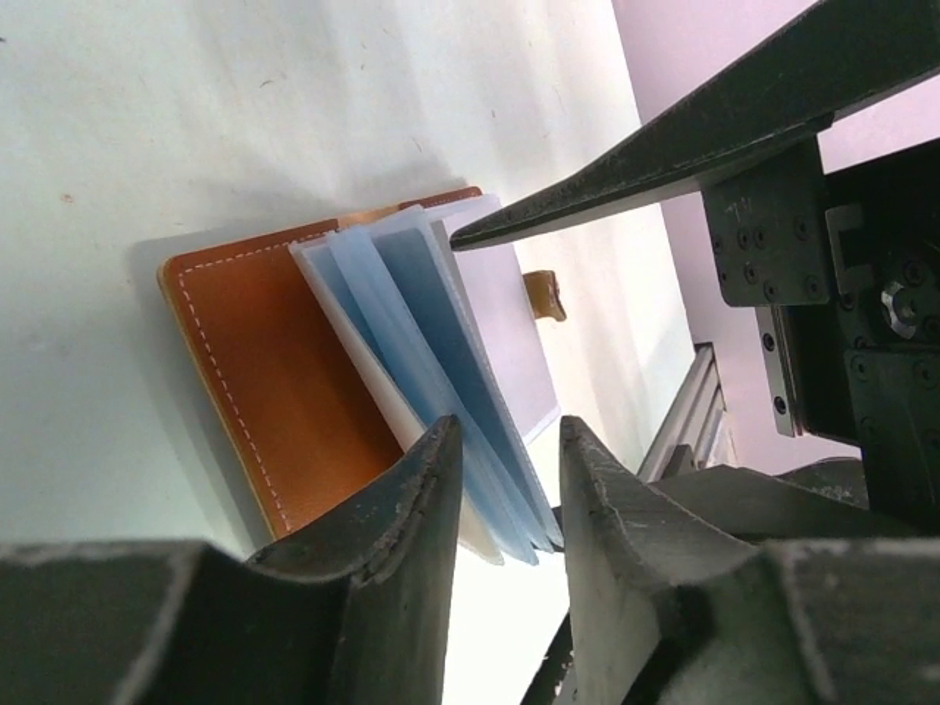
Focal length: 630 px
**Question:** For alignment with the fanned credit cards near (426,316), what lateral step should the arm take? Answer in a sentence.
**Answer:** The TCP must translate sideways to align with the fanned credit cards near (426,316), by 0.022 meters to the left.

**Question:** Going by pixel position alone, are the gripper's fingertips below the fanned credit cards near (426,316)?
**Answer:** Yes.

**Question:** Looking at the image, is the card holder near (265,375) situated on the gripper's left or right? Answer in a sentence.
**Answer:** Horizontally, the card holder near (265,375) is offset from the gripper to the left.

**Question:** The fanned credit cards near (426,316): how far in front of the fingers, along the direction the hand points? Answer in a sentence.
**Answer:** Measured along the approach axis, the fingertips are short of the fanned credit cards near (426,316) by 0.031 meters.

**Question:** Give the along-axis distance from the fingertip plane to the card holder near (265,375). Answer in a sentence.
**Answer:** Looking down the gripper's axis, the fingertips are behind the card holder near (265,375) by 0.010 meters.

